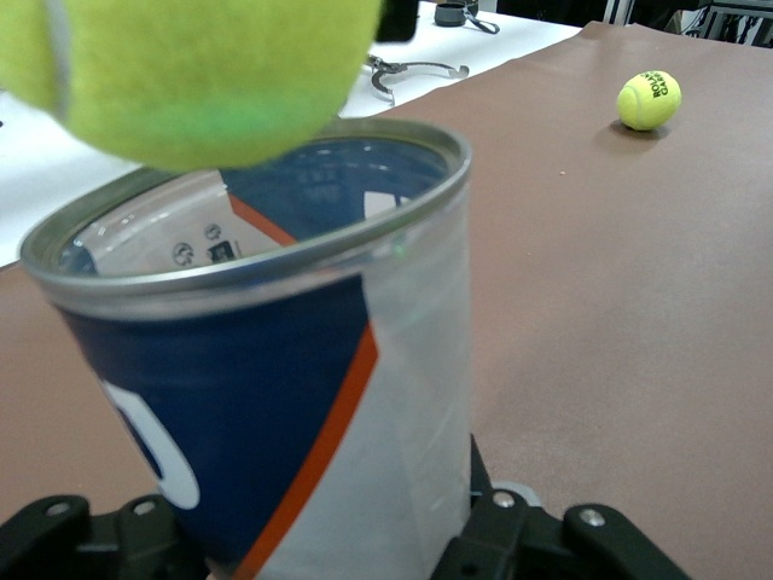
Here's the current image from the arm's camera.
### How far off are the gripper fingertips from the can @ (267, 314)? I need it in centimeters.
approx. 11.7 centimeters

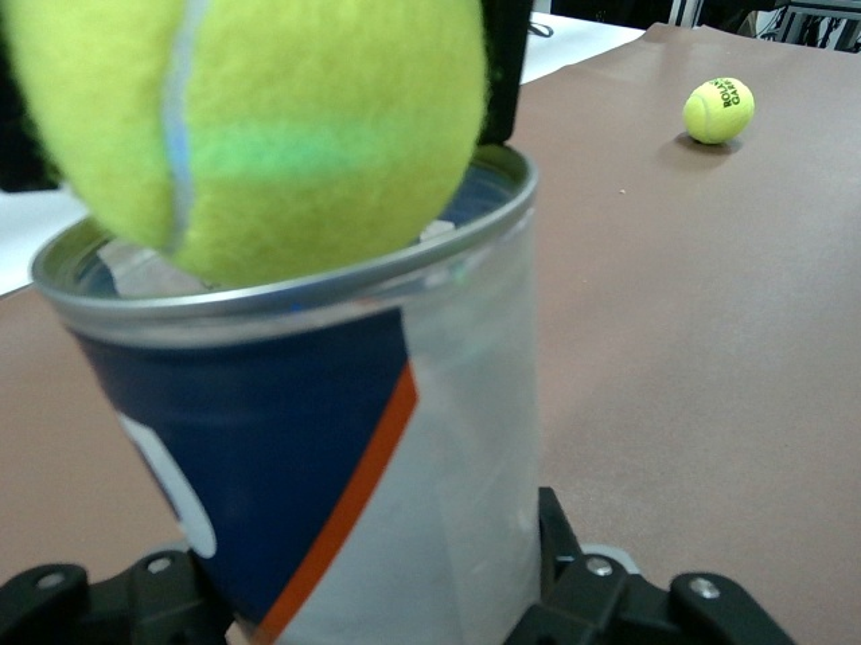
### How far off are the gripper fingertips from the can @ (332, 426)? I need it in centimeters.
approx. 10.4 centimeters

